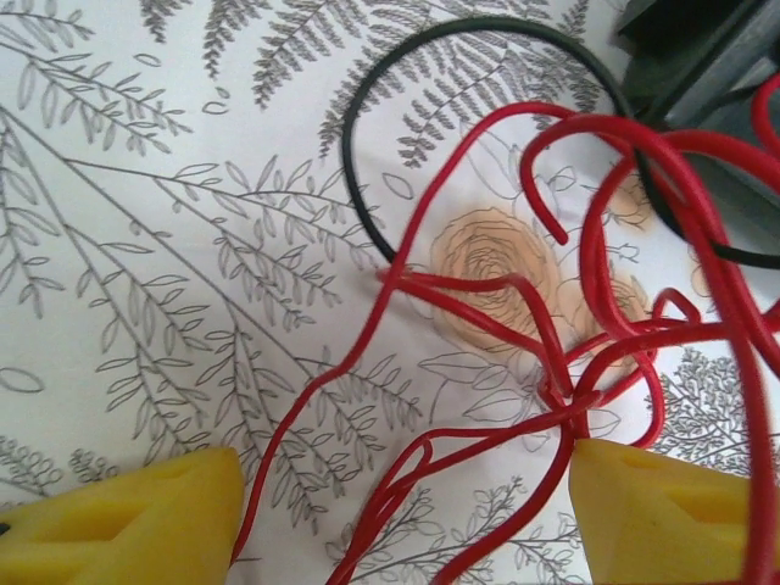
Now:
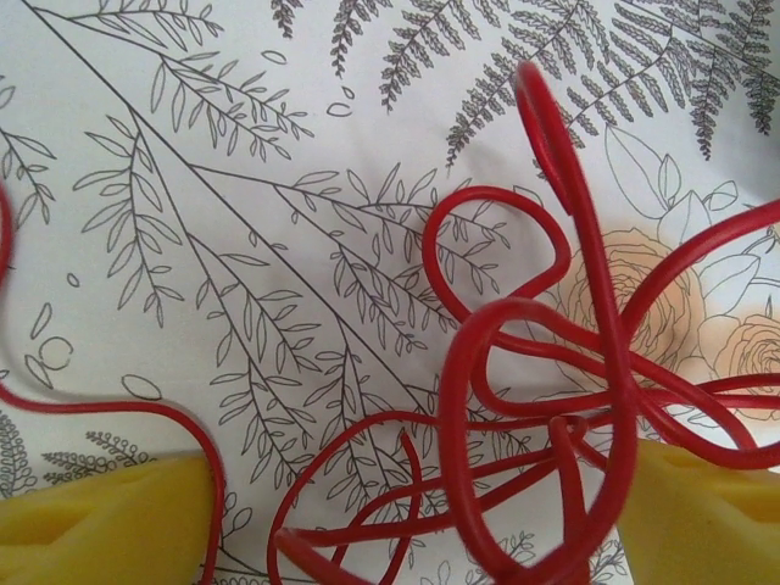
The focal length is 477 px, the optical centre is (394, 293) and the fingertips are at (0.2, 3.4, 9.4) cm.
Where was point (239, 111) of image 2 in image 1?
[114, 109]
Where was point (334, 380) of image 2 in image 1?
[225, 358]
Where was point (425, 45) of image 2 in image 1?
[293, 52]
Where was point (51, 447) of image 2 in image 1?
out of view
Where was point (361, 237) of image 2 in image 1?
[243, 222]
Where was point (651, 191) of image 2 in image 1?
[504, 176]
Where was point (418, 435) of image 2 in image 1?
[312, 404]
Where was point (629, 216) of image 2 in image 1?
[487, 197]
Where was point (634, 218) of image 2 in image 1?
[492, 199]
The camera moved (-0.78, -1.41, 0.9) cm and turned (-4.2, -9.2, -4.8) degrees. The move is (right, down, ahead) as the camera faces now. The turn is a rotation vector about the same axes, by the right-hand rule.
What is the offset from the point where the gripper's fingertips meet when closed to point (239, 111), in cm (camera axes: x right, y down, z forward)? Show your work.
Match in image 1: (114, 109)
Lens distortion: small
With the camera's turn undone = (114, 109) rotated by (4.2, 9.2, 4.8) degrees = (218, 64)
Shift in y = 64 - 111 = -47 px
Pixels from centre = 64 - 293 = -229 px
Depth = (focal length * move down - pixels from centre * move ahead) / shift = (477 * (-1.41) - (-229) * 0.9) / (-47) = (-672.57 - (-206.1)) / (-47) = -466.47 / (-47) = 9.9 cm
Right of the camera = (x - centre x) * depth / focal length = (239 - 394) * 9.9 / 477 = -3.2 cm
Down from the camera = (y - centre y) * depth / focal length = (111 - 293) * 9.9 / 477 = -3.8 cm
From the fingertips = (right, down, depth) - fingertips = (-3.2, -3.8, 9.9) - (0.2, 3.4, 9.4) = (-3.4, -7.2, 0.5) cm
Would closing now pinch that exact spot? no
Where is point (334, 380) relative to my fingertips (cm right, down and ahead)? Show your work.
Match in image 1: (225, 358)
Lens distortion: small
With the camera's turn undone = (225, 358) rotated by (4.2, 9.2, 4.8) degrees = (305, 310)
Shift in y = 310 - 380 = -70 px
Pixels from centre = 310 - 293 = 17 px
Depth = (focal length * move down - pixels from centre * move ahead) / shift = (477 * (-1.41) - 17 * 0.9) / (-70) = (-672.57 - 15.3) / (-70) = -687.87 / (-70) = 9.8 cm
Right of the camera = (x - centre x) * depth / focal length = (334 - 394) * 9.8 / 477 = -1.2 cm
Down from the camera = (y - centre y) * depth / focal length = (380 - 293) * 9.8 / 477 = 1.8 cm
From the fingertips = (right, down, depth) - fingertips = (-1.2, 1.8, 9.8) - (0.2, 3.4, 9.4) = (-1.4, -1.6, 0.4) cm
Would closing now pinch that exact spot? maybe
